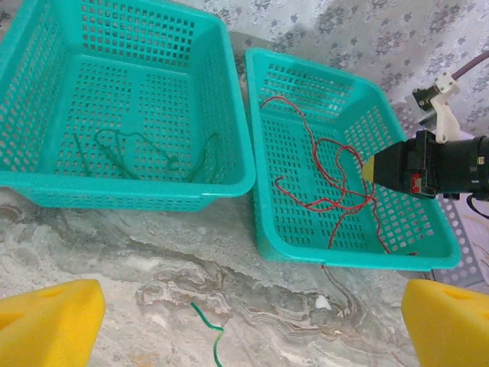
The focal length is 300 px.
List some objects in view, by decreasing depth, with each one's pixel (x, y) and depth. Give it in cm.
1. teal plastic basket: [345, 108]; 56.7 cm
2. teal plastic basket: [132, 104]; 45.9 cm
3. green wire: [200, 163]; 43.0 cm
4. green wire: [118, 161]; 39.4 cm

